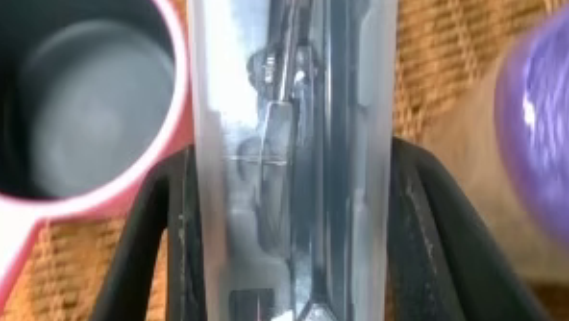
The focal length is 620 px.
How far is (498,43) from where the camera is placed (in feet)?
0.822

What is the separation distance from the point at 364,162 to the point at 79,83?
0.534 feet

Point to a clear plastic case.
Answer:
(291, 131)

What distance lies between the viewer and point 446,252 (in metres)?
0.097

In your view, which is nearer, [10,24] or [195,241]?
[195,241]

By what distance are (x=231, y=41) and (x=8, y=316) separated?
0.172 m

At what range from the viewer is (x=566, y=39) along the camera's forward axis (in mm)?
129

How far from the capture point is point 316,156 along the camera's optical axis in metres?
0.114

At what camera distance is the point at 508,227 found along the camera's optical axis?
15.0 cm

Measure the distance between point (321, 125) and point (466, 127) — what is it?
64mm

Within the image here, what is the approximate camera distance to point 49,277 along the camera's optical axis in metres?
0.230

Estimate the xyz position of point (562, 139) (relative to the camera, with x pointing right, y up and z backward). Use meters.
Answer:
(0.054, 0.004, -0.126)

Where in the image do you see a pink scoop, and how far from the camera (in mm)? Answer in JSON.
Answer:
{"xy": [50, 72], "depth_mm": 243}

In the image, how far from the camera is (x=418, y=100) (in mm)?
247

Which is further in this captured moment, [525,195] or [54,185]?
[54,185]

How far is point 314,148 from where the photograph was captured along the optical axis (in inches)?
4.47

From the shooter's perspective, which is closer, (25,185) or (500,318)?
(500,318)

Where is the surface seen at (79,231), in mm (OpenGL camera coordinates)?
(-79, -27, -233)

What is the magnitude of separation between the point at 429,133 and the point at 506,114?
87 mm
